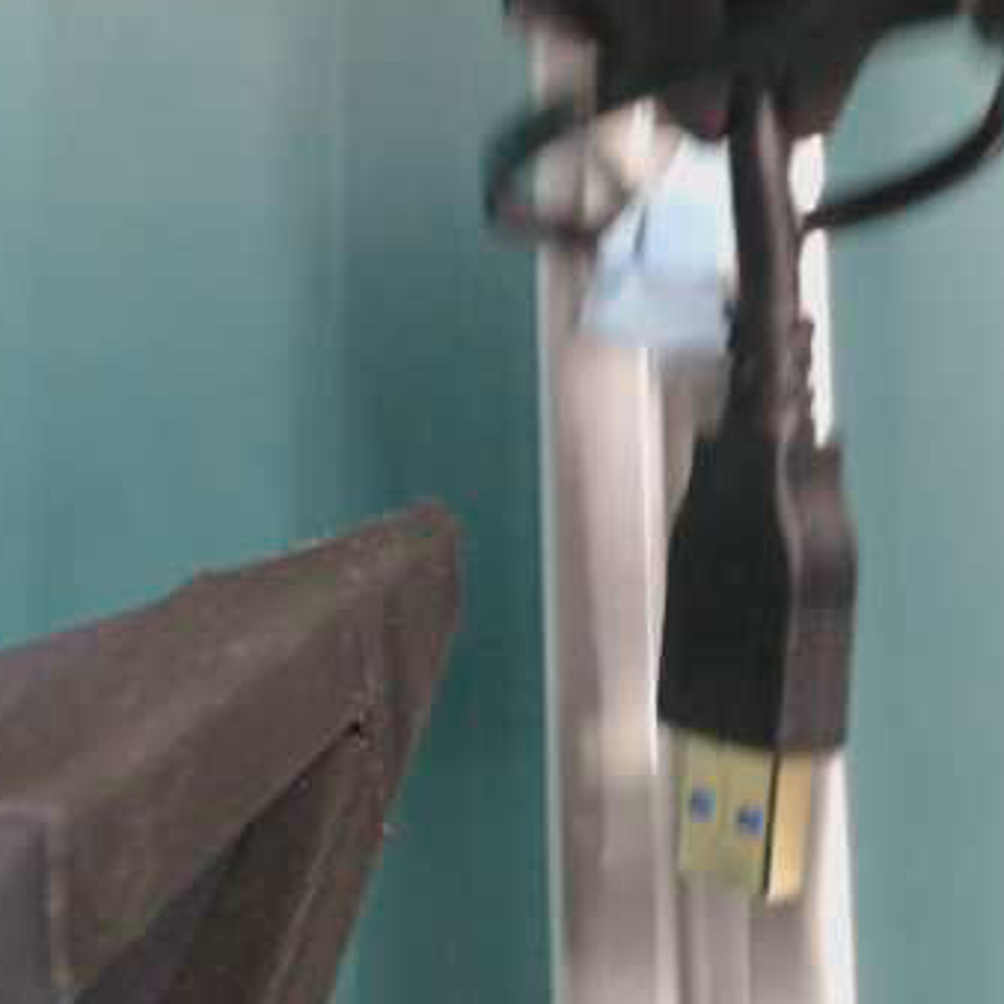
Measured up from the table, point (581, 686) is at 2.4 cm.
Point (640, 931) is 2.5 cm above the table.
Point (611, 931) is 2.4 cm above the table.
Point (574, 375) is 2.5 cm above the table.
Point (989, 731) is 0.0 cm above the table.
